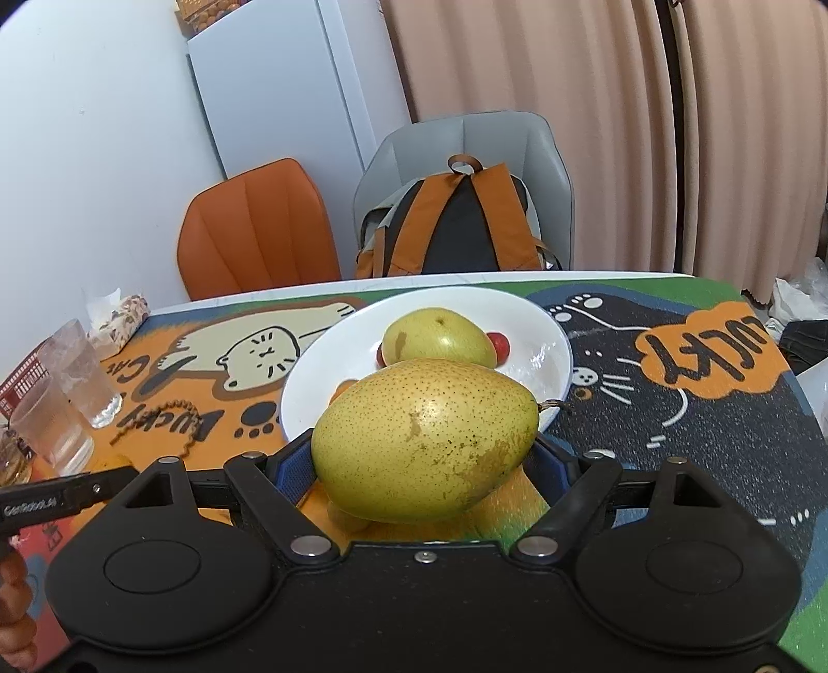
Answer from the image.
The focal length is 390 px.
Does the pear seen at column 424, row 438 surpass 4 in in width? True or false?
false
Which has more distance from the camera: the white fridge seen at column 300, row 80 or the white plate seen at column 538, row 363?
the white fridge
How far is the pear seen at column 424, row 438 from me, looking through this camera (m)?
0.106 m
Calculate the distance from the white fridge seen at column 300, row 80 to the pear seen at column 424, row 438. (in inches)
43.5 in
